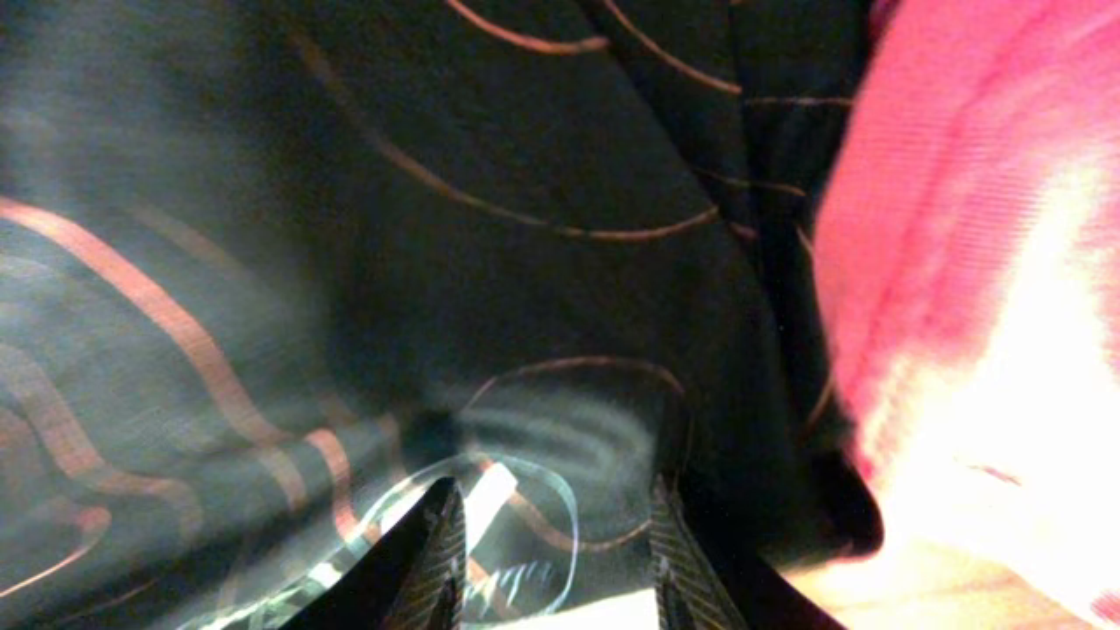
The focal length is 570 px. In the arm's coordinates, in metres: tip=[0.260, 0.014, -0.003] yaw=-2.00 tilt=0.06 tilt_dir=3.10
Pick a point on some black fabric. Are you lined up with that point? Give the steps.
Black fabric: at (438, 209)
Where the gripper would land: (553, 495)
Offset right in the image ~ -0.016 m
Offset up in the image ~ 0.051 m
Image right, in the arm's axes = (cos(yaw), sin(yaw)) = (cos(-2.00), sin(-2.00)) = (-0.416, -0.909)
Image up, in the arm's axes = (-sin(yaw), cos(yaw)) = (0.909, -0.416)
Move = offset right * image right + offset up * image up = -0.016 * (-0.416, -0.909) + 0.051 * (0.909, -0.416) = (0.053, -0.007) m
Goal = tip + move = (0.260, 0.014) + (0.053, -0.007) = (0.313, 0.007) m
Distance to move = sqrt(0.053**2 + (-0.007)**2) = 0.053 m
Lined up (within 0.02 m)? 0.053 >= 0.02, so no
